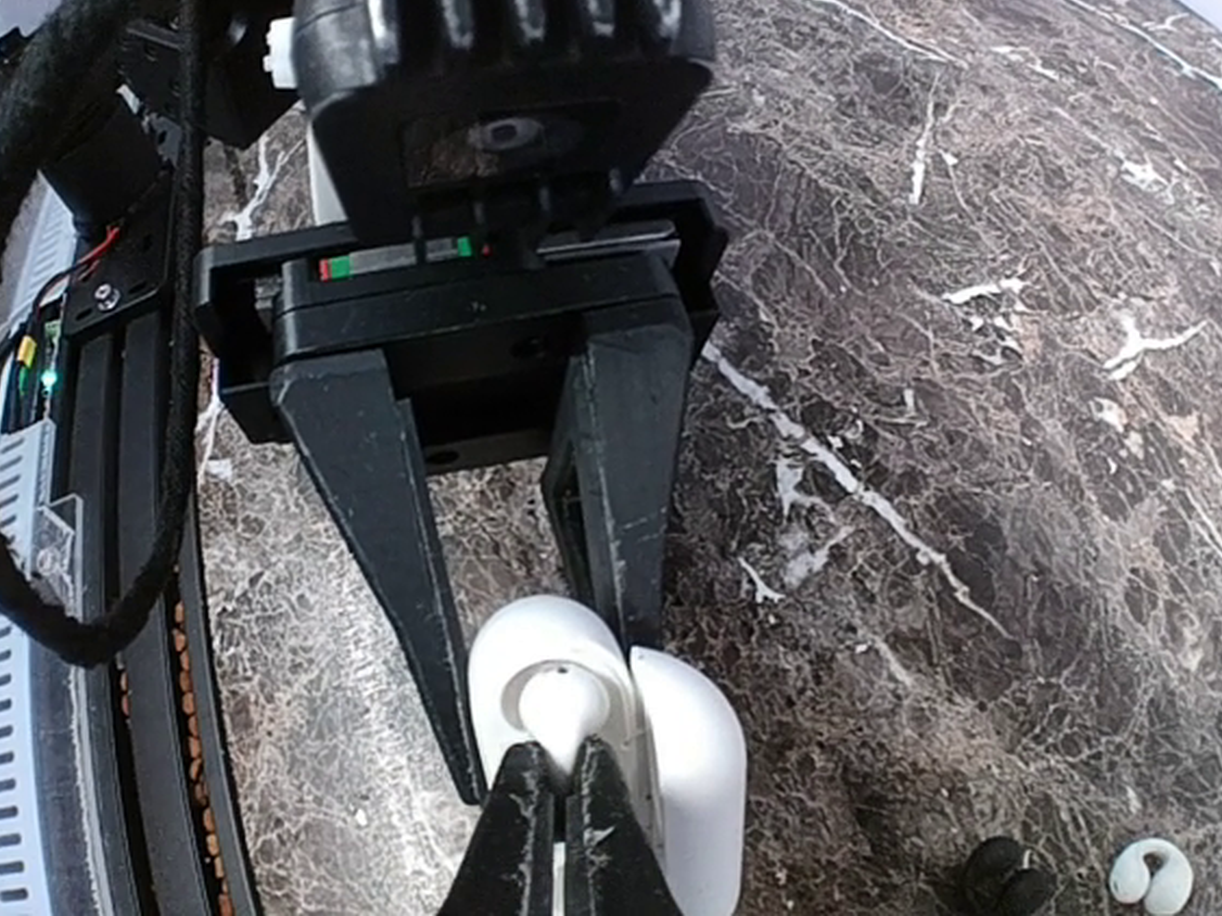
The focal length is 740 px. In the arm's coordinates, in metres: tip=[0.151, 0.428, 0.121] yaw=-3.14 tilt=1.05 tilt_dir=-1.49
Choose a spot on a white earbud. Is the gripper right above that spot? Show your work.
White earbud: at (554, 697)
Where the gripper would land: (614, 810)
Gap right in the picture: about 0.000 m
Gap up in the picture: about 0.011 m
Picture right, in the arm's axes = (cos(yaw), sin(yaw)) = (cos(-3.14), sin(-3.14)) = (-1.000, -0.002)
Picture up, in the arm's axes = (-sin(yaw), cos(yaw)) = (0.002, -1.000)
Move = gap right * picture right + gap up * picture up = 0.000 * (-1.000, -0.002) + 0.011 * (0.002, -1.000) = (0.000, -0.011) m
Goal = tip + move = (0.151, 0.428) + (0.000, -0.011) = (0.151, 0.417) m
Distance to move = sqrt(0.000^2 + (-0.011)^2) = 0.011 m
Lined up (within 0.02 m)? 0.011 < 0.02, so yes
